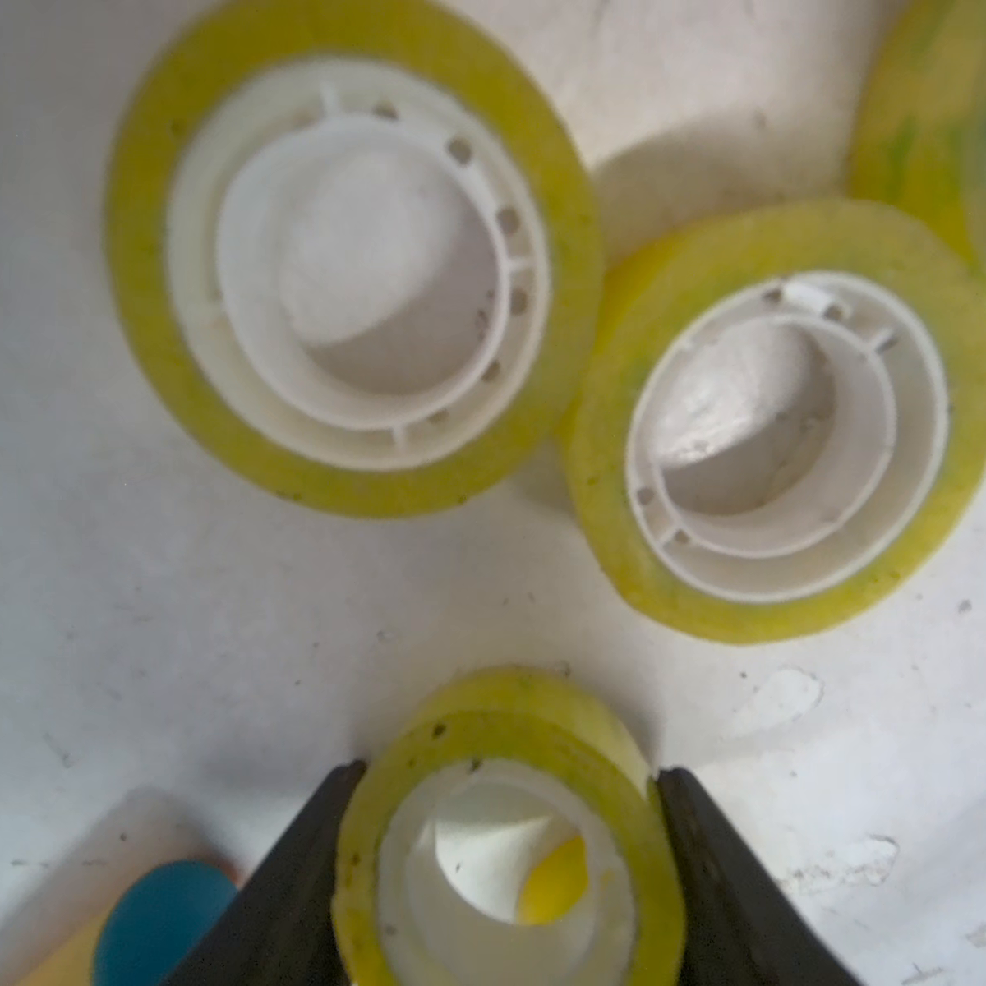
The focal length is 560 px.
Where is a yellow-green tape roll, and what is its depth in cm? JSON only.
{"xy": [301, 100], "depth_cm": 5.1}
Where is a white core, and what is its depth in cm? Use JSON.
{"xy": [789, 429], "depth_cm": 7.9}
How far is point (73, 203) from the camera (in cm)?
6.5
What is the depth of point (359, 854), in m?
0.07
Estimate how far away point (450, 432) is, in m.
0.06
